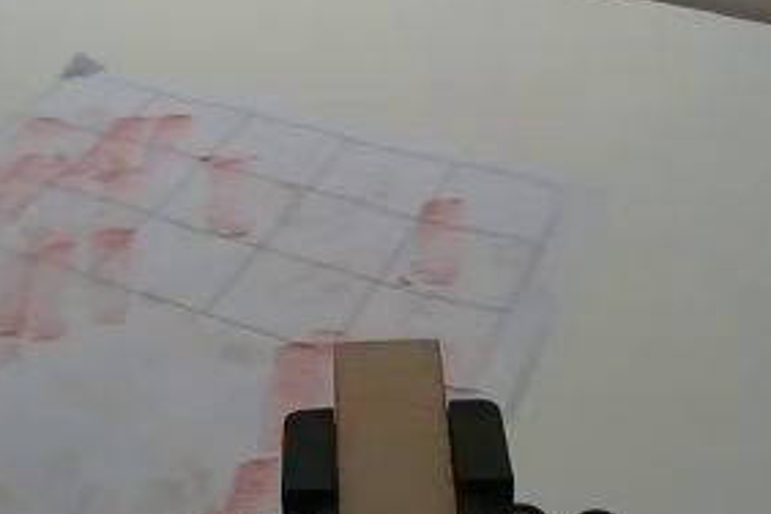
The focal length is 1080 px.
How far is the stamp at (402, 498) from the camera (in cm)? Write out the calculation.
True span ≈ 1.7 cm
Edge pixels: (340, 501), (457, 497)
Span in the image = √((457 - 340)² + (501 - 497)²) = 117 px
Distance from the camera = focal length × true span / span in the image = 1080 × 1.7 / 117 = 15.7 cm
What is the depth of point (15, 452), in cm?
26.1
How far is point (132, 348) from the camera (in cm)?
29.2
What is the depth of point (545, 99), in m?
0.398
